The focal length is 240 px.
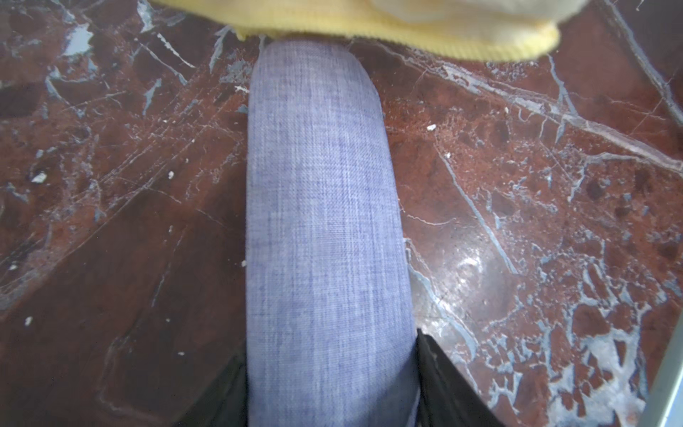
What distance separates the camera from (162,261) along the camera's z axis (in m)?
0.115

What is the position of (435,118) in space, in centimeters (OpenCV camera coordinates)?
(5.3, -4.9, 13.4)

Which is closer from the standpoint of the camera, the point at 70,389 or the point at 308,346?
the point at 308,346

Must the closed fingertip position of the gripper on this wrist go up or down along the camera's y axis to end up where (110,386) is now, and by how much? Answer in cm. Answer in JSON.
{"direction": "down", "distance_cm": 2.0}

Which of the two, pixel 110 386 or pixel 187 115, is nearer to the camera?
pixel 110 386

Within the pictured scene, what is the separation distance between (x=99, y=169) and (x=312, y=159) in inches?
4.86

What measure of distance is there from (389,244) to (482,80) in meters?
0.119

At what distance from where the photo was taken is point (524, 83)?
0.460ft

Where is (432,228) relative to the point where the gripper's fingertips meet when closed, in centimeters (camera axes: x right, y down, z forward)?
(4.6, -4.3, 2.6)

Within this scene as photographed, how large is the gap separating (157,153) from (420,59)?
0.155 meters

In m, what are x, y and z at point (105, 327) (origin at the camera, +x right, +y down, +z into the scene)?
(-0.107, 0.049, 0.109)

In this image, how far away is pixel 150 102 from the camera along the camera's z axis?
0.434 feet

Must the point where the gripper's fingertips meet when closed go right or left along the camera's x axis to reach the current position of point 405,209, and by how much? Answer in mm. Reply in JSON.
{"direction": "right", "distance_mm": 33}

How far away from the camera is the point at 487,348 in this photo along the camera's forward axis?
0.361 feet

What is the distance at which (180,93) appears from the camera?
0.439 feet

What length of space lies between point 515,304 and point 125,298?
0.184 meters

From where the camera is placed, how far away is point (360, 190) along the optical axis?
84mm

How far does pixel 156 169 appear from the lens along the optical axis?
0.408ft

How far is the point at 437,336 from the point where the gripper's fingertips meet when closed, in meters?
0.047

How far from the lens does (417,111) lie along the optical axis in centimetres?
13.5

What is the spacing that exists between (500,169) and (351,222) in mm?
99

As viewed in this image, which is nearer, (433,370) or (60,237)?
(433,370)

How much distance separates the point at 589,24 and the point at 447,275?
177 mm

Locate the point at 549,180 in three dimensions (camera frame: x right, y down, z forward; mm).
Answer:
(111, -16, 128)

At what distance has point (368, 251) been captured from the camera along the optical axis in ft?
0.261
